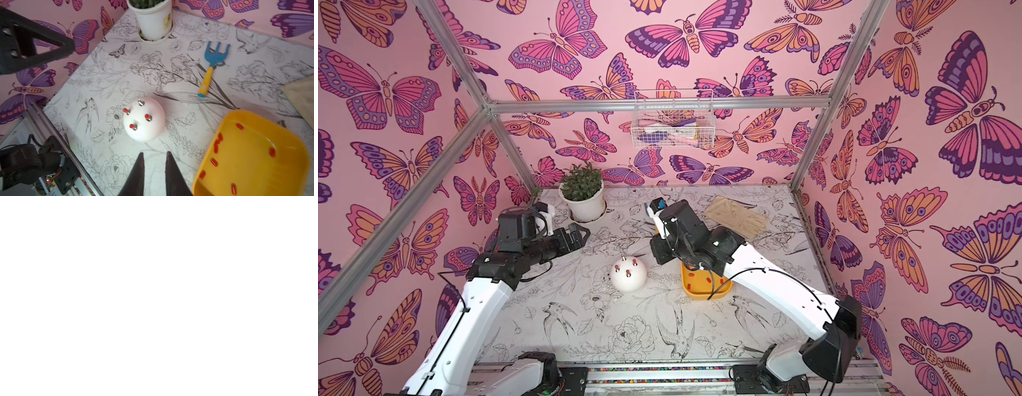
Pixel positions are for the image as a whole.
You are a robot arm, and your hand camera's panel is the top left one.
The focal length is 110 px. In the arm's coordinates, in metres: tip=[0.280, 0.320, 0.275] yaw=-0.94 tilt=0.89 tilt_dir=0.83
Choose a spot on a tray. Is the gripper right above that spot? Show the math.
Tray: at (251, 169)
Where the gripper would land: (174, 150)
Offset right in the picture ~ 0.188 m
Offset up in the picture ~ -0.037 m
Picture right, in the arm's axes = (cos(yaw), sin(yaw)) = (cos(-0.94), sin(-0.94)) = (0.590, -0.808)
Picture up, in the arm's axes = (-sin(yaw), cos(yaw)) = (0.808, 0.590)
Move = offset right * picture right + offset up * picture up = 0.188 * (0.590, -0.808) + (-0.037) * (0.808, 0.590) = (0.081, -0.174) m
Goal = tip + move = (0.280, 0.320) + (0.081, -0.174) = (0.361, 0.146) m
Distance to move = sqrt(0.081**2 + (-0.174)**2) = 0.192 m
Lined up (within 0.02 m)? 0.192 >= 0.02, so no
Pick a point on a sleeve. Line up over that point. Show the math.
Sleeve: at (213, 162)
Where the gripper would land: (174, 150)
Offset right in the picture ~ 0.101 m
Offset up in the picture ~ -0.024 m
Picture right, in the arm's axes = (cos(yaw), sin(yaw)) = (cos(-0.94), sin(-0.94)) = (0.590, -0.808)
Picture up, in the arm's axes = (-sin(yaw), cos(yaw)) = (0.808, 0.590)
Move = offset right * picture right + offset up * picture up = 0.101 * (0.590, -0.808) + (-0.024) * (0.808, 0.590) = (0.040, -0.096) m
Goal = tip + move = (0.280, 0.320) + (0.040, -0.096) = (0.320, 0.224) m
Distance to move = sqrt(0.040**2 + (-0.096)**2) = 0.104 m
Lined up before moving (within 0.02 m)? 0.104 >= 0.02, so no
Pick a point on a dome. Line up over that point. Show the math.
Dome: at (149, 132)
Where the gripper would land: (174, 150)
Offset right in the picture ~ -0.052 m
Offset up in the picture ~ 0.038 m
Picture right, in the arm's axes = (cos(yaw), sin(yaw)) = (cos(-0.94), sin(-0.94)) = (0.590, -0.808)
Picture up, in the arm's axes = (-sin(yaw), cos(yaw)) = (0.808, 0.590)
Move = offset right * picture right + offset up * picture up = -0.052 * (0.590, -0.808) + 0.038 * (0.808, 0.590) = (0.000, 0.064) m
Goal = tip + move = (0.280, 0.320) + (0.000, 0.064) = (0.280, 0.384) m
Distance to move = sqrt(0.000**2 + 0.064**2) = 0.064 m
Lined up before moving (within 0.02 m)? 0.064 >= 0.02, so no
